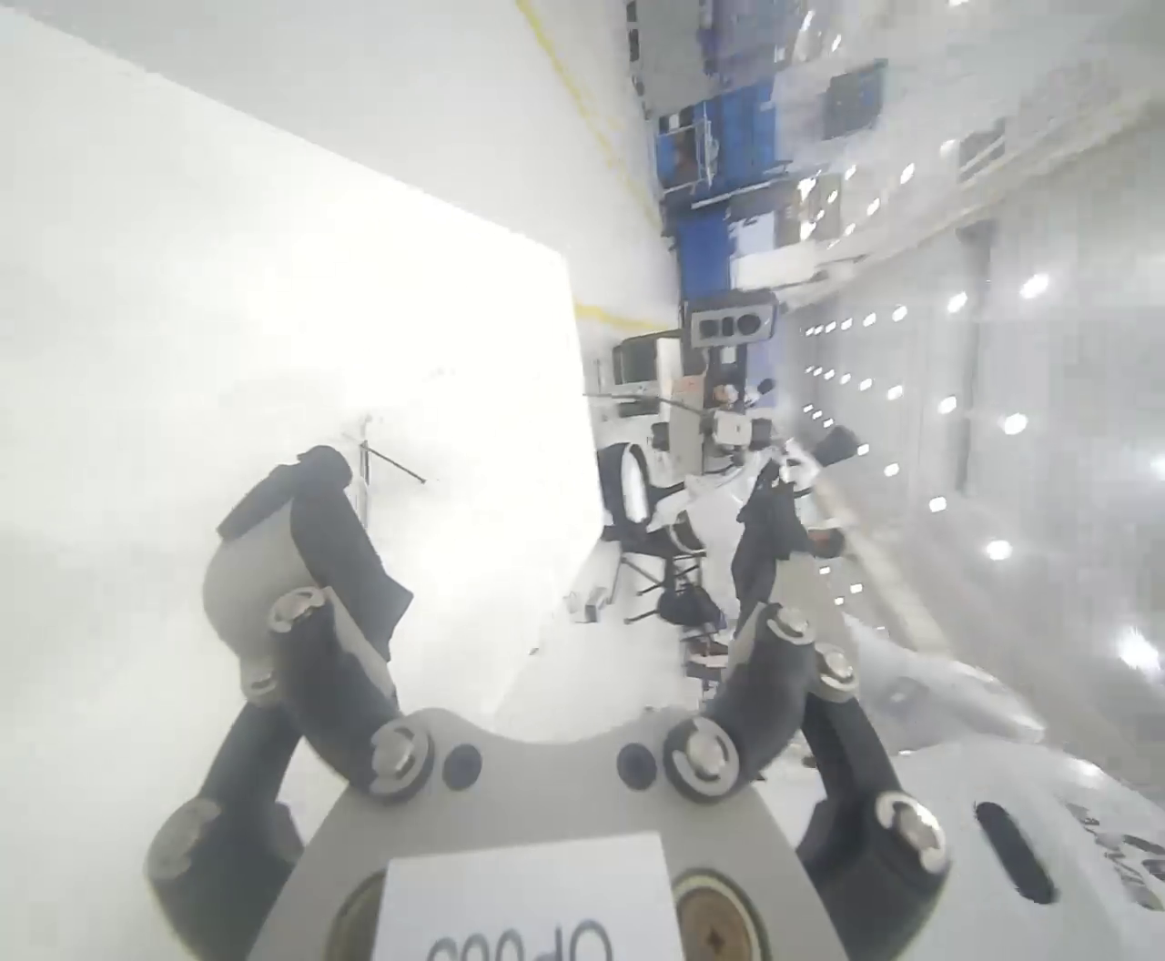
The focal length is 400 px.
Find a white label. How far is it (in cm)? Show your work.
Pixel: (568, 899)
Opposite edges: (383, 897), (672, 897)
Apparent span = 672 - 383 = 289 px
Physical span ≈ 3.3 cm
Distance = focal length · physical span / apparent span = 400 · 3.3 / 289 = 4.6 cm
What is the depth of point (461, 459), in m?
0.472
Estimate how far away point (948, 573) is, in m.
5.185
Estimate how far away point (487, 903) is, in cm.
4.6
